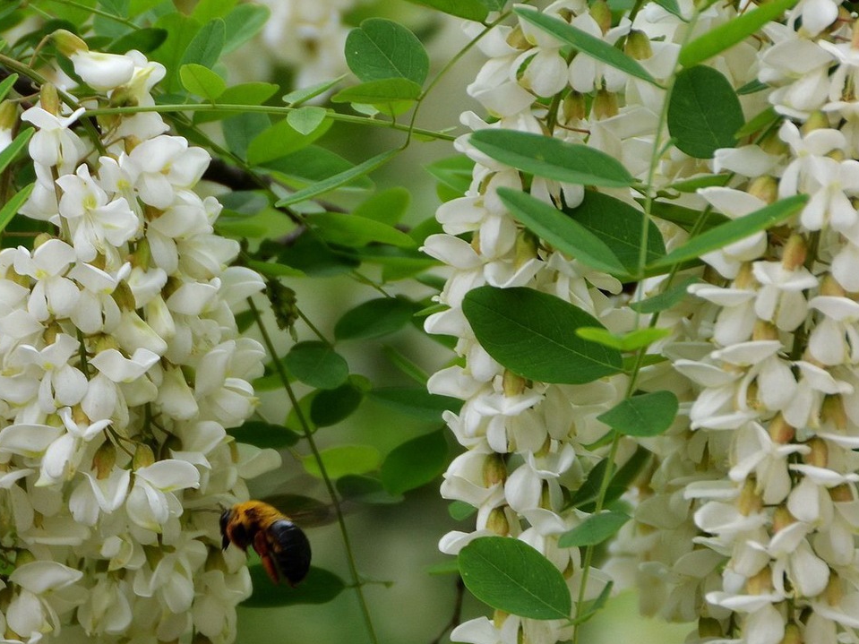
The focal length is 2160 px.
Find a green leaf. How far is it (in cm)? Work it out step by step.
Location: (550, 157)
Endpoints: (468, 136), (632, 179)
Apparent span = √((632 - 468)² + (179 - 136)²) = 170 px
Physical span ≈ 3.2 cm
Depth = focal length × physical span / apparent span = 2160 × 3.2 / 170 = 40.7 cm
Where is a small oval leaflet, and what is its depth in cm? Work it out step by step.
Location: (538, 334)
Endpoints: (462, 300), (619, 373)
Apparent span = √((619 - 462)² + (373 - 300)²) = 173 px
Physical span ≈ 3.3 cm
Depth = focal length × physical span / apparent span = 2160 × 3.3 / 173 = 41.2 cm
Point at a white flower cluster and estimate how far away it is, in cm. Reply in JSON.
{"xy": [90, 493], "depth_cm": 44.1}
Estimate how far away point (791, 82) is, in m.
0.404
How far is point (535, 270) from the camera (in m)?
0.425
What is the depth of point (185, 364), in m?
0.453
